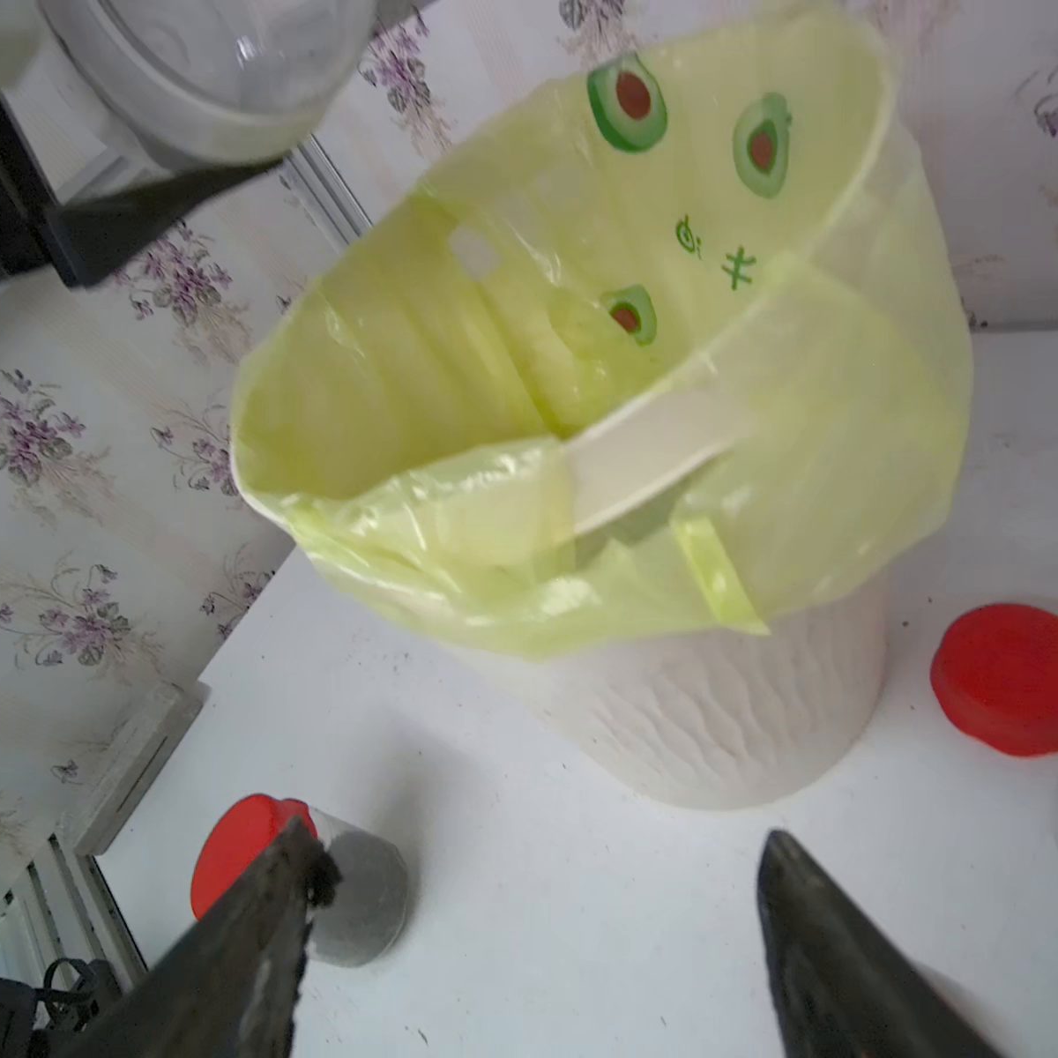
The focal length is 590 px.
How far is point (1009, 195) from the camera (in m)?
0.439
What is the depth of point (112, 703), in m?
0.694
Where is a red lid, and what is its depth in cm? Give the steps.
Location: (1013, 677)
Opposite edges: (981, 741), (1049, 612)
Size in the image = sqrt((1049 - 981)**2 + (741 - 612)**2) = 146 px
Real size ~ 7.2 cm
Distance = focal length * real size / size in the image = 590 * 7.2 / 146 = 29.1 cm
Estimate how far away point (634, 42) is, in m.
0.488
